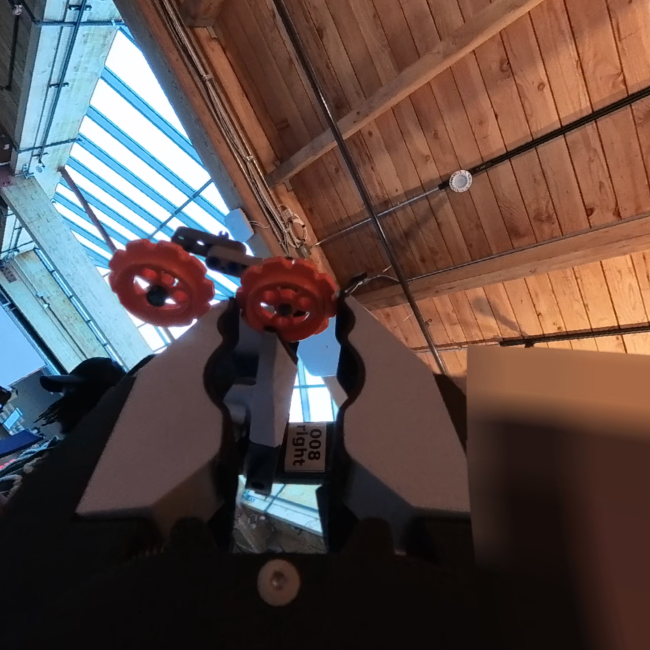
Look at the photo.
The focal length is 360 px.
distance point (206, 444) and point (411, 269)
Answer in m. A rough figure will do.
3.0

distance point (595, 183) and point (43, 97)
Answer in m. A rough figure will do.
5.8

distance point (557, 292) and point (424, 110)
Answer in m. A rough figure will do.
1.4

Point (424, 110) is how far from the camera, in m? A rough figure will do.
2.3

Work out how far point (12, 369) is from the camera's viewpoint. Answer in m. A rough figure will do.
3.0

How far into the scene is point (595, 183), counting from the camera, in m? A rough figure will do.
2.1

